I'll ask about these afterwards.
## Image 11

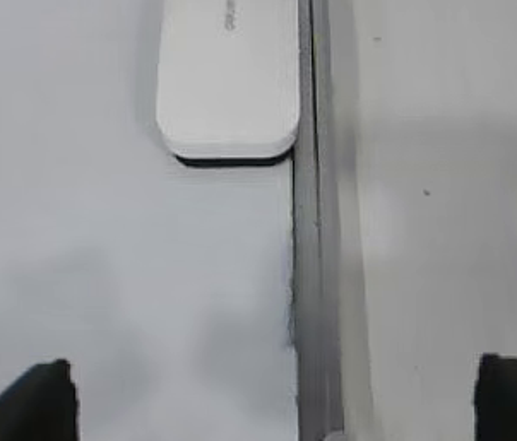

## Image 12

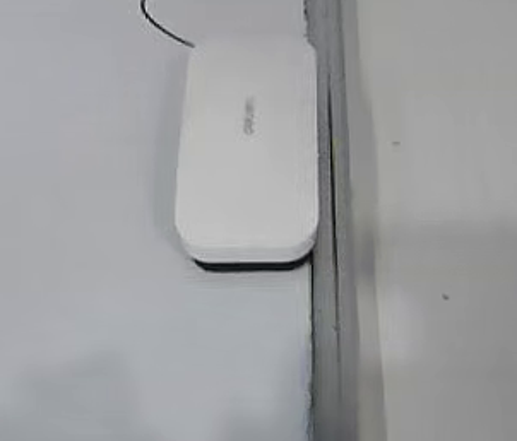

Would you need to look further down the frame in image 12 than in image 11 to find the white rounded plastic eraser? yes
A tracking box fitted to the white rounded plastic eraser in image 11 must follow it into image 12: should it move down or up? down
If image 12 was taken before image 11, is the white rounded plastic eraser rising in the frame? yes
